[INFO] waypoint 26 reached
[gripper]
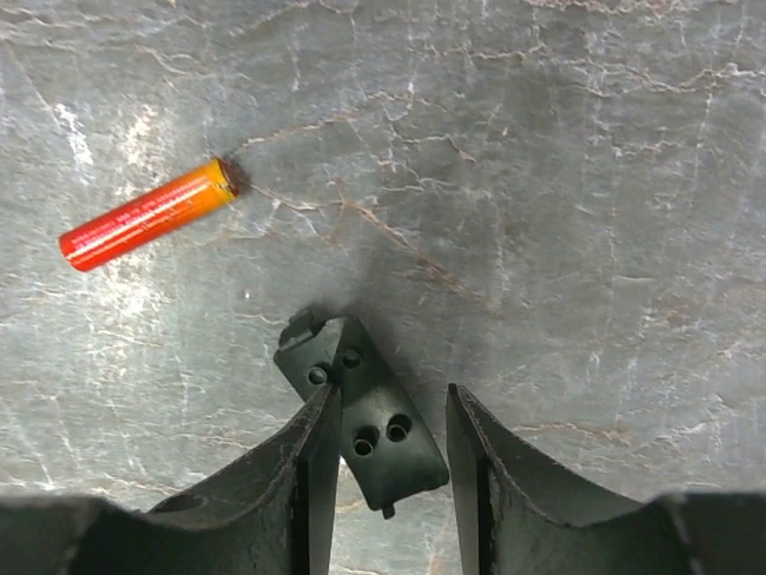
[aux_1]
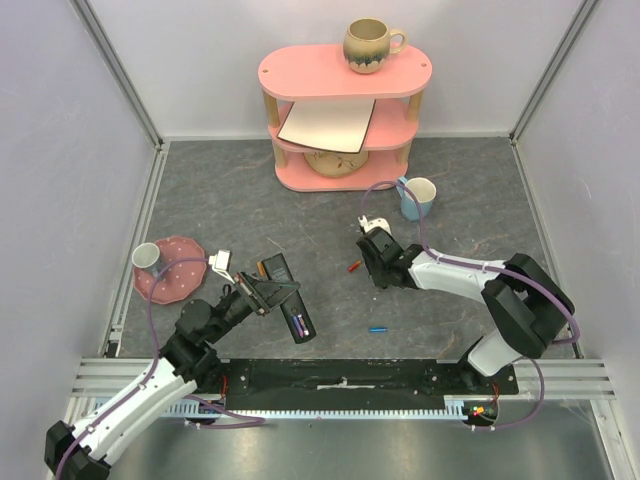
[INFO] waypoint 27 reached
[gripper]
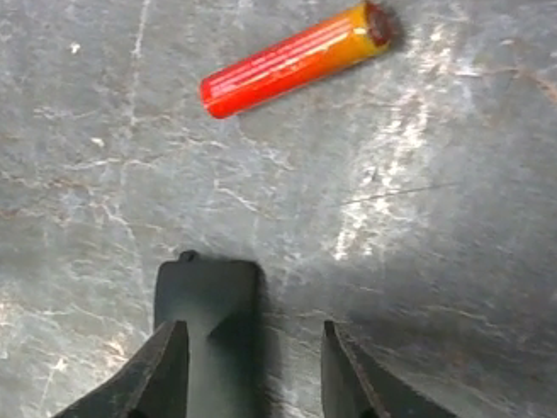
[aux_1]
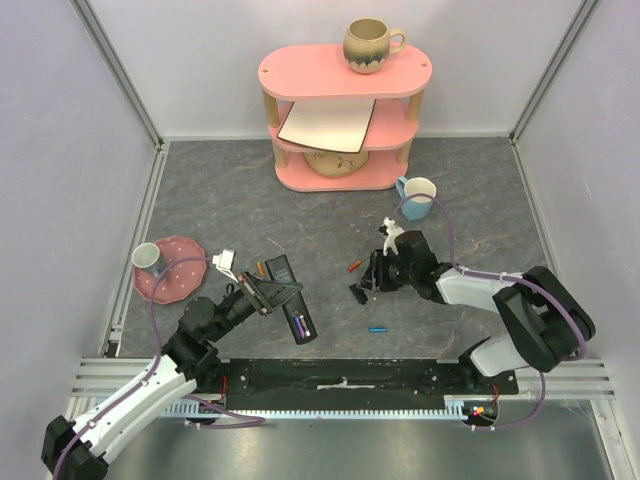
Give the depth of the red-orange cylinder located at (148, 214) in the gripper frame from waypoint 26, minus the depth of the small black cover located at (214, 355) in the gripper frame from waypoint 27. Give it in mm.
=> -35 millimetres
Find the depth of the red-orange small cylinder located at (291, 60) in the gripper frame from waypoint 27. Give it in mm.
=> approx. 136 millimetres
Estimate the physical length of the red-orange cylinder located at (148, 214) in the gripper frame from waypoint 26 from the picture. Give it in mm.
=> approx. 46 millimetres
